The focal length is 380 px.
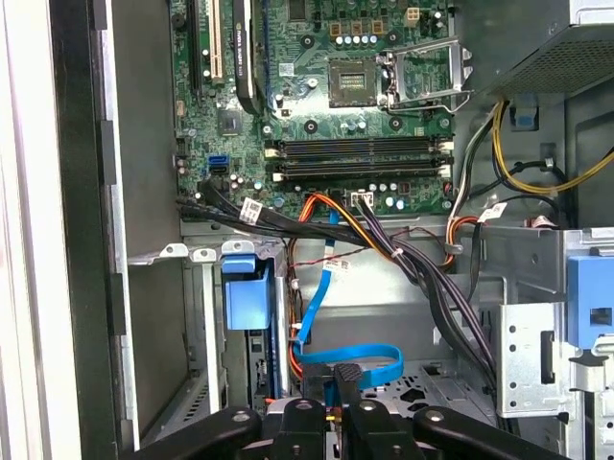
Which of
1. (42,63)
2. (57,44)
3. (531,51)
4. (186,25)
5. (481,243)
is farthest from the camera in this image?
(42,63)

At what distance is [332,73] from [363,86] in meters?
0.030

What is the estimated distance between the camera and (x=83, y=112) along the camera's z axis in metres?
0.183

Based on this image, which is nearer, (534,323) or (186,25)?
(534,323)

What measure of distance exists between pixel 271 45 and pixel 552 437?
0.353m

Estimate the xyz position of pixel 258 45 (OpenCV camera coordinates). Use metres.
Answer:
(-0.034, -0.140, 0.278)

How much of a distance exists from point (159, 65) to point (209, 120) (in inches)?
2.28

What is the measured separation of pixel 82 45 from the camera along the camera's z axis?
0.181m

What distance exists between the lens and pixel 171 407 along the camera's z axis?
0.280 metres

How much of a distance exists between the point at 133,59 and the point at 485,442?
0.284 metres

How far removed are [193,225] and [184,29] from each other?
17.5 cm

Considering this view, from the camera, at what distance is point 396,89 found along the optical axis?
13.03 inches

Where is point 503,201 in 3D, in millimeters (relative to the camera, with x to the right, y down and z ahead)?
(139, -24, 265)

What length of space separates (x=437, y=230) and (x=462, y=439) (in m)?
0.267

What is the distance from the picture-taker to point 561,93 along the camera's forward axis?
310mm

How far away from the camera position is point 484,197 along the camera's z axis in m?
0.348

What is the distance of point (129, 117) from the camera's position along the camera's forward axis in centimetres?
24.0

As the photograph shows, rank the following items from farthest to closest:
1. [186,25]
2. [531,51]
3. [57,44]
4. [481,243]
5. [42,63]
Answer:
1. [42,63]
2. [186,25]
3. [481,243]
4. [531,51]
5. [57,44]

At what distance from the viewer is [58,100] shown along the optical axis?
0.182 meters

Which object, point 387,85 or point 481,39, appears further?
point 387,85

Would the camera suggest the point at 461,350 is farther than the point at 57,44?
Yes

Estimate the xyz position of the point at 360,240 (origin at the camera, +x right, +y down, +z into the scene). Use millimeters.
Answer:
(42, 3, 295)

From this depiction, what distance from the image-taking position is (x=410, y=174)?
1.104ft
